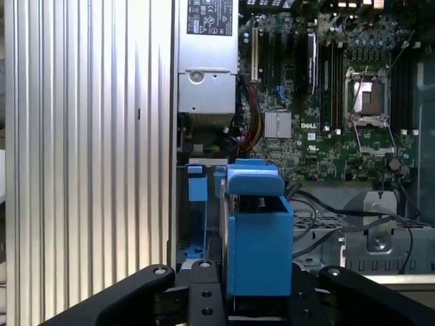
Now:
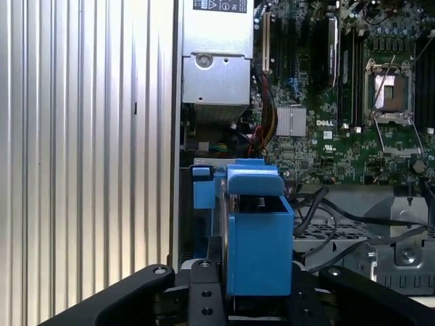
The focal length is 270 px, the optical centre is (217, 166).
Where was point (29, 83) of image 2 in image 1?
[44, 93]
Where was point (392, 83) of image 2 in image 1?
[369, 89]
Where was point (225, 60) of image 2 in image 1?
[214, 76]
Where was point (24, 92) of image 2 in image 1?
[40, 101]
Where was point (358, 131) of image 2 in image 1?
[338, 133]
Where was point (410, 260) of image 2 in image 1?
[381, 247]
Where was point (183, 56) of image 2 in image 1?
[179, 73]
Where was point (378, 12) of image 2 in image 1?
[356, 25]
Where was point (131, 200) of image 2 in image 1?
[135, 196]
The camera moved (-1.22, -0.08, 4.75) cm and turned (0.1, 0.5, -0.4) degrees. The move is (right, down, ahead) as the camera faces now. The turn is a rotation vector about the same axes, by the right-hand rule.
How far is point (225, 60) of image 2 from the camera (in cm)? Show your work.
Match in image 1: (214, 76)
Lens distortion: small
Without the rotation = (214, 76) rotated by (-0.1, -0.5, 0.4) degrees = (212, 76)
Parallax in y = 76 - 60 = 16 px
Pixels from centre = 76 - 166 = -90 px
Depth = (focal length · move down - pixels from centre · move ahead) / parallax = (270 · (-0.08) - (-90) · 4.75) / 16 = (-21.6 - (-427.5)) / 16 = 405.9 / 16 = 25.4 cm
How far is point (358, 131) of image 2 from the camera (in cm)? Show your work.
Match in image 1: (338, 133)
Lens distortion: small
Without the rotation = (338, 133) rotated by (-0.1, -0.5, 0.4) degrees = (335, 134)
Parallax in x = 335 - 358 = -23 px
Pixels from centre = 335 - 217 = 118 px
Depth = (focal length · move right - pixels from centre · move ahead) / parallax = (270 · (-1.22) - 118 · 4.75) / (-23) = (-329.4 - 560.5) / (-23) = -889.9 / (-23) = 38.7 cm
